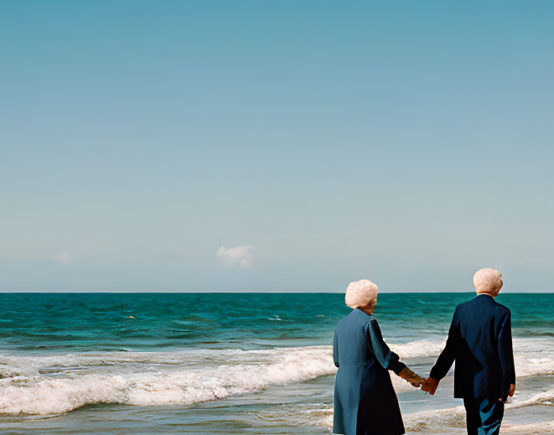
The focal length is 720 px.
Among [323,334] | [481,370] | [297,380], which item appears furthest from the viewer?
[323,334]

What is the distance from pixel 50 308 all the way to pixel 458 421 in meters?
54.8

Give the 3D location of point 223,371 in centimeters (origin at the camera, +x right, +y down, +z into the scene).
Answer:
(-122, 356, 1637)

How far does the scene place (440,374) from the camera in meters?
5.94

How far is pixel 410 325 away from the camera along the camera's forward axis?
1591 inches

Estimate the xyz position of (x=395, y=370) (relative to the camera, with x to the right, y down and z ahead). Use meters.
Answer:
(0.96, 1.25, 5.71)

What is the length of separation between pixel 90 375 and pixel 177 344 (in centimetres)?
1075

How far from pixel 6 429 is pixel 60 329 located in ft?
85.7

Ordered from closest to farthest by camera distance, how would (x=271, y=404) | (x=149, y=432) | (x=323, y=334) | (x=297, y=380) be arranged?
(x=149, y=432) < (x=271, y=404) < (x=297, y=380) < (x=323, y=334)

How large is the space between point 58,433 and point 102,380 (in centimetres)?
395

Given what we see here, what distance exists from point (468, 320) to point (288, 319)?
41.3 metres

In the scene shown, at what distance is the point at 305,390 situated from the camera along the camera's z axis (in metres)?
13.9

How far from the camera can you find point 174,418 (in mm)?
10855

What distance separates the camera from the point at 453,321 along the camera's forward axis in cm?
599

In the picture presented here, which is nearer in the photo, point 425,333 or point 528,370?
point 528,370

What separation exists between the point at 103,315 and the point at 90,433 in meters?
39.1

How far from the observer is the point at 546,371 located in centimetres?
1587

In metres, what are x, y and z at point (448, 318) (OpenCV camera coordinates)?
(12.53, 7.35, 50.93)

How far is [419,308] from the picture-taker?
6399 centimetres

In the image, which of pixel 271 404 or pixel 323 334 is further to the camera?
pixel 323 334

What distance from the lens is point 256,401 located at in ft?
41.6

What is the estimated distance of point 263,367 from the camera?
16445 mm

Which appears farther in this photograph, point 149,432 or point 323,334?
point 323,334
